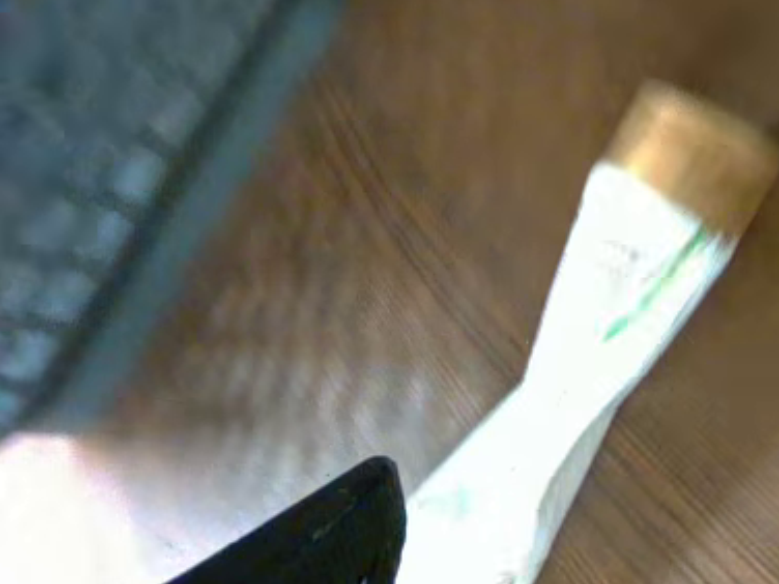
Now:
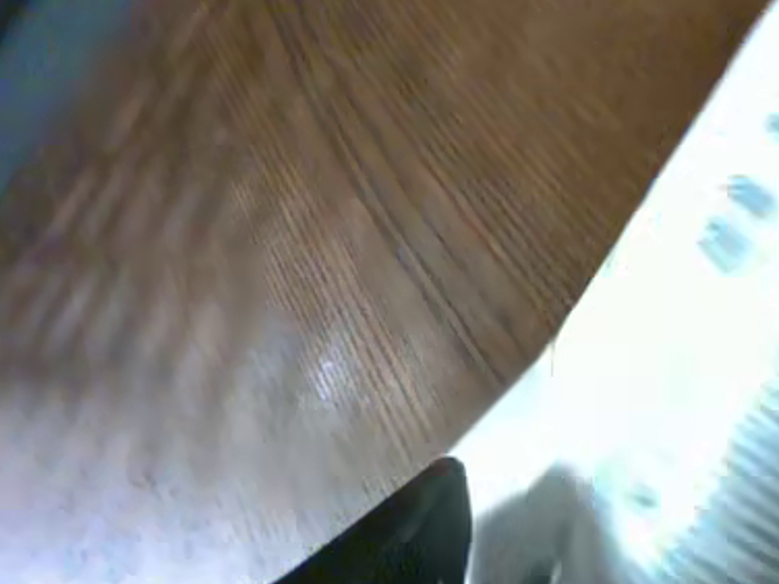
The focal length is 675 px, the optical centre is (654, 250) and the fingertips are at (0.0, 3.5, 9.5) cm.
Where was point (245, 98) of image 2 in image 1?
[342, 225]
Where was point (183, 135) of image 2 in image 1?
[302, 253]
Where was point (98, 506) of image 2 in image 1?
[276, 490]
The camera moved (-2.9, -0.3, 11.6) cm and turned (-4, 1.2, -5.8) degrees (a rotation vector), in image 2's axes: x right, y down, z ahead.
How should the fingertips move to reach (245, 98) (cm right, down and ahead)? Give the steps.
Match in image 1: (342, 225)
Lens distortion: small
Without the rotation = (342, 225) rotated by (4, -1.2, 5.8) degrees = (329, 144)
Shift in x = 329 − 245 = 84 px
Pixels from centre = 329 − 654 = -325 px
Depth = (focal length × move right − pixels from centre × move ahead) ÷ shift = (675 × (-2.9) − (-325) × 11.6) ÷ 84 = (-1957.5 − (-3770)) ÷ 84 = 1812.5 ÷ 84 = 21.6 cm
Right of the camera ≈ -13.3 cm
Down from the camera ≈ -4.9 cm
From the fingertips = (right, down, depth) − fingertips = (-13.3, -4.9, 21.6) − (0.0, 3.5, 9.5) = (-13.3, -8.4, 12.1) cm
Between the fingers? no
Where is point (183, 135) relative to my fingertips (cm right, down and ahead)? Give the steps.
Match in image 1: (302, 253)
Lens distortion: small
Without the rotation = (302, 253) rotated by (4, -1.2, 5.8) degrees = (286, 169)
Shift in x = 286 − 183 = 103 px
Pixels from centre = 286 − 654 = -368 px
Depth = (focal length × move right − pixels from centre × move ahead) ÷ shift = (675 × (-2.9) − (-368) × 11.6) ÷ 103 = (-1957.5 − (-4268.8)) ÷ 103 = 2311.3 ÷ 103 = 22.4 cm
Right of the camera ≈ -15.9 cm
Down from the camera ≈ -3.8 cm
From the fingertips = (right, down, depth) − fingertips = (-15.9, -3.8, 22.4) − (0.0, 3.5, 9.5) = (-15.9, -7.3, 12.9) cm
Between the fingers? no
